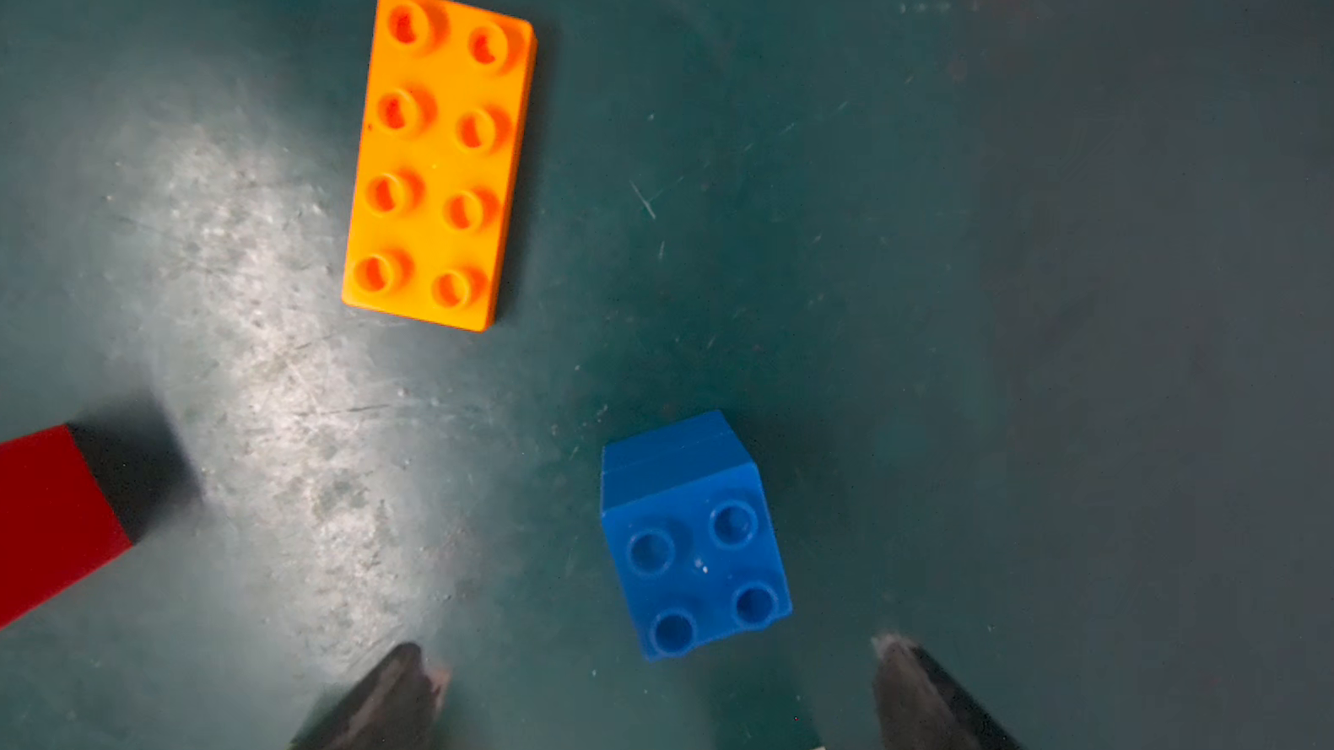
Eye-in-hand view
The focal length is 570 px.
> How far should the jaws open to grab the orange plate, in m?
0.033
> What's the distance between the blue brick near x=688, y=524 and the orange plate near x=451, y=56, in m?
0.105
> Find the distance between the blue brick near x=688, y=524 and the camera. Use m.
0.112
